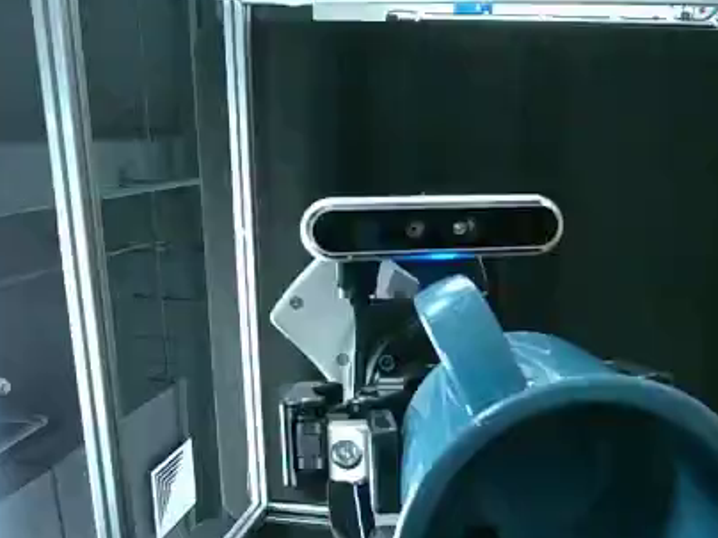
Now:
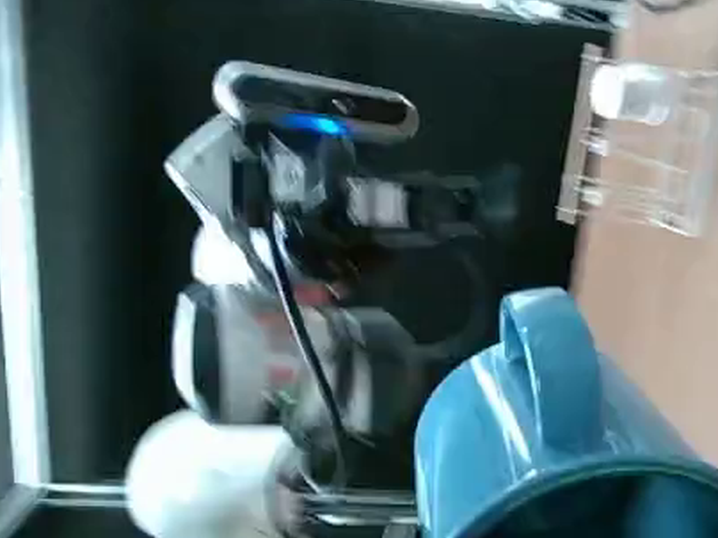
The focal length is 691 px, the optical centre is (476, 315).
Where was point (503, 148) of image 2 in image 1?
[702, 164]
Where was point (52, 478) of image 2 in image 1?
[269, 497]
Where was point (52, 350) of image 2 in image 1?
[273, 378]
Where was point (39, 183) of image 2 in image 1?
[263, 227]
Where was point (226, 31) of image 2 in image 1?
[422, 72]
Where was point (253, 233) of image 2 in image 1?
moved
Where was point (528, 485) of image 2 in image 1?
moved
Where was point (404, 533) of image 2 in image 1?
on the gripper
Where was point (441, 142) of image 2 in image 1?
[635, 164]
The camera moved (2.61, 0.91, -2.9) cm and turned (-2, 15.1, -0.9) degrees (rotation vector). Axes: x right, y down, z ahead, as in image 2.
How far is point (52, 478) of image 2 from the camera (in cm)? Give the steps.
Same point in image 1: (269, 497)
Lens distortion: small
Without the rotation = (269, 497) rotated by (2, -15.1, 0.9) degrees = (48, 487)
Parallax in y = 487 - 478 = 9 px, too small to triangulate
Estimated depth ≈ 148.8 cm
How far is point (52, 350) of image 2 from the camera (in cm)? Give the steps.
Same point in image 1: (273, 378)
Lens distortion: small
Without the rotation = (273, 378) rotated by (2, -15.1, 0.9) degrees = (53, 355)
Parallax in y = 355 - 350 = 5 px, too small to triangulate
Estimated depth ≈ 141.6 cm
